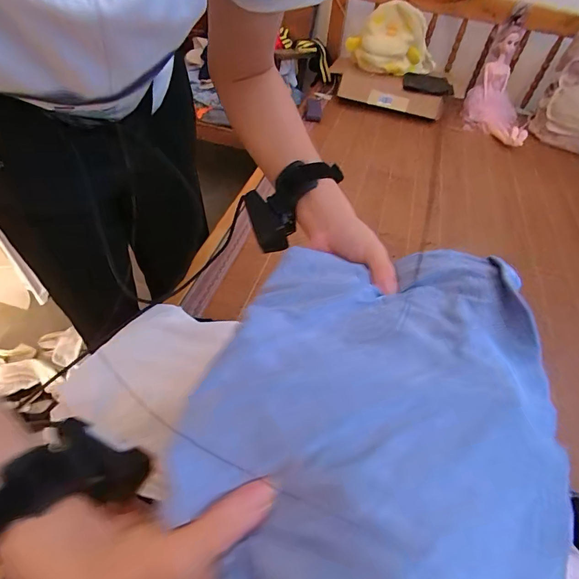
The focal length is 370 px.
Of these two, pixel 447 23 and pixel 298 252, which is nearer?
pixel 298 252

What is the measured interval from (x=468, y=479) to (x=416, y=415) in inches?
1.33

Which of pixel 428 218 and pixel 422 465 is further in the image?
pixel 428 218

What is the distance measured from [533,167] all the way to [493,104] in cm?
30.4

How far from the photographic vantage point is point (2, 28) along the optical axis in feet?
0.595

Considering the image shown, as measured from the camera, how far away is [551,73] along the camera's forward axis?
1296mm

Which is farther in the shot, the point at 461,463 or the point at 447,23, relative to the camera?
the point at 447,23

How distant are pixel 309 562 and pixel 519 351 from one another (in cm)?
16.0

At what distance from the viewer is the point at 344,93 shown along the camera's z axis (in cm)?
136.4

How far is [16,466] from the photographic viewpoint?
0.198 metres

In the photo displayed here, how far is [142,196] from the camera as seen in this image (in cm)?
52.2

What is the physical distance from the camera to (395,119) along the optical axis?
1.275 metres

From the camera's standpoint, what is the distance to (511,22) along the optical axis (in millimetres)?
1243

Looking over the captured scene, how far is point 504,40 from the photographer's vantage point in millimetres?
1279

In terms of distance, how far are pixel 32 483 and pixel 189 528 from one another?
0.093m

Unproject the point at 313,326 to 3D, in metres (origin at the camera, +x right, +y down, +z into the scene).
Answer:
(0.016, 0.024, 0.237)

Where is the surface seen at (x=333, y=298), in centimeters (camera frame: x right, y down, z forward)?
(3.2, 0.7, 26.3)

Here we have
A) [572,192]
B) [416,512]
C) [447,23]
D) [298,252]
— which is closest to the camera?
[416,512]

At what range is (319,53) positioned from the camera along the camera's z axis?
1.450 meters

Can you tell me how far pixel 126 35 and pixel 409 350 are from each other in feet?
0.794

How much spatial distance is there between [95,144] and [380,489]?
0.495 meters

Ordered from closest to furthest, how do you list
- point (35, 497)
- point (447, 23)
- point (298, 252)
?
point (35, 497) → point (298, 252) → point (447, 23)

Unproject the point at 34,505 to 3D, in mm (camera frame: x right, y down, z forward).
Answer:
(-134, 114, 192)
